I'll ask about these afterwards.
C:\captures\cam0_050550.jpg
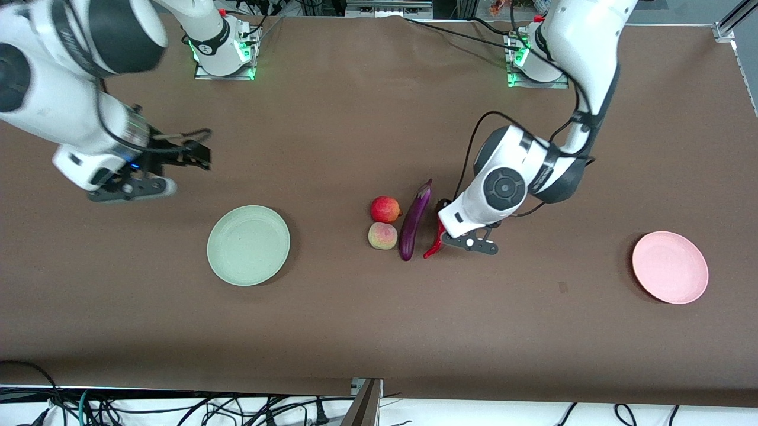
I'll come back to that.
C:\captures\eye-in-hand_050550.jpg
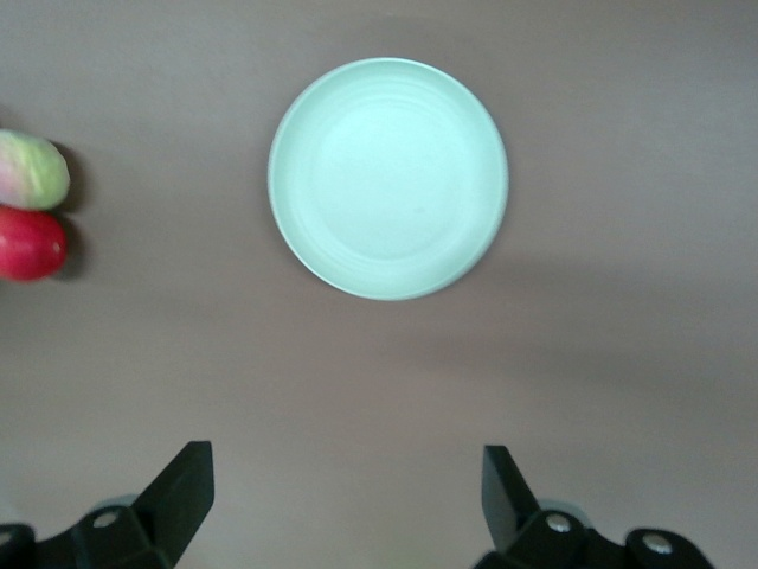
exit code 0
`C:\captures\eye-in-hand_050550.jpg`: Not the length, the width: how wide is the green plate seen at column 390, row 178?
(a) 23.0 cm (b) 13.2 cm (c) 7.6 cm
a
